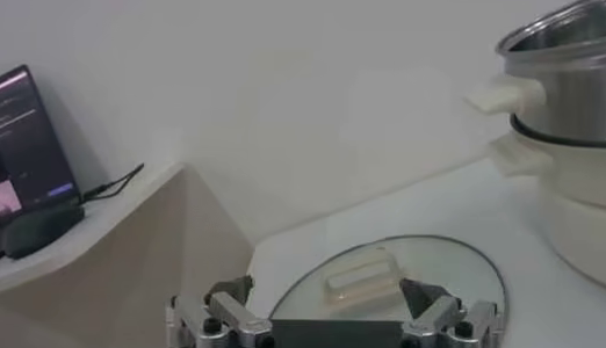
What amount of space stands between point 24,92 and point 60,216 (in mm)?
303

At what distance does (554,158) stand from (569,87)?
0.063 meters

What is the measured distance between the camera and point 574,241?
1.096 ft

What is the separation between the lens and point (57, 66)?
0.677 metres

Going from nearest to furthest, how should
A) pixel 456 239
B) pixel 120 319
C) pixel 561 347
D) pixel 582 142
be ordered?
pixel 582 142
pixel 561 347
pixel 456 239
pixel 120 319

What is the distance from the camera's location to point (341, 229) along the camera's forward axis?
641 mm

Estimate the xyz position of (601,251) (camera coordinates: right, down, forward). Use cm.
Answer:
(25.0, 6.4, 30.7)

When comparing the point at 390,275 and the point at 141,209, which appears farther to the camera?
the point at 141,209

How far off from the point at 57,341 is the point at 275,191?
0.624 meters

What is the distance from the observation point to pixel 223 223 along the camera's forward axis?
2.459 feet

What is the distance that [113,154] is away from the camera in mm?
720

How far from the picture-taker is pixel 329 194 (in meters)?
0.711

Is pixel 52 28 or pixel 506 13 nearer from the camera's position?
pixel 506 13

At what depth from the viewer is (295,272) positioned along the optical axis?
573mm

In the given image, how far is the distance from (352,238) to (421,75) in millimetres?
290

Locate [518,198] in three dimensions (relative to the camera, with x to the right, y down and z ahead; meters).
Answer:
(0.292, 0.034, 0.507)

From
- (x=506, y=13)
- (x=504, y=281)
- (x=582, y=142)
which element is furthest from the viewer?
(x=506, y=13)

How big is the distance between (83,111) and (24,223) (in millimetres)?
290

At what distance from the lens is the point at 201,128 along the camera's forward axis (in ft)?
2.271

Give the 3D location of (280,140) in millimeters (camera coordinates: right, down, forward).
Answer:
(-40, -58, 687)

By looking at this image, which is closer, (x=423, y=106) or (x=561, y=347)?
(x=561, y=347)

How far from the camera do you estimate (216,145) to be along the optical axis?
2.297 ft

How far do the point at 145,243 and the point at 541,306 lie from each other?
0.683 meters
